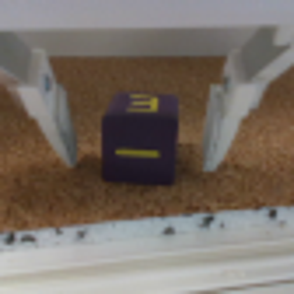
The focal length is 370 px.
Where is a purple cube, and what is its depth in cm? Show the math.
Pixel: (141, 141)
Edges: (103, 138), (176, 138)
Apparent span = 176 - 103 = 73 px
Physical span ≈ 3.4 cm
Distance from the camera = focal length × physical span / apparent span = 370 × 3.4 / 73 = 17.2 cm
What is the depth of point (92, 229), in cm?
15.7
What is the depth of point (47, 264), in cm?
14.7
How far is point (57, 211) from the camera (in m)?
0.16
